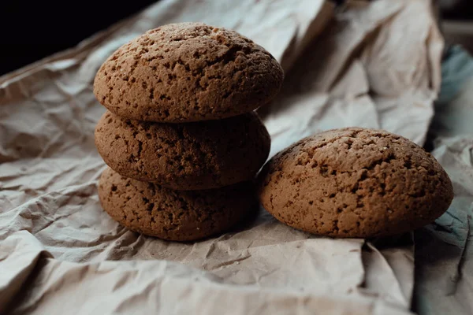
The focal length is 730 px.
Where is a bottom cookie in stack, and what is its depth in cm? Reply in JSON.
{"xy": [174, 207], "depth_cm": 27.5}
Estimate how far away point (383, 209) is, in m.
0.24
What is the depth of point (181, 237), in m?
0.27
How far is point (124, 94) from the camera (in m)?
0.25
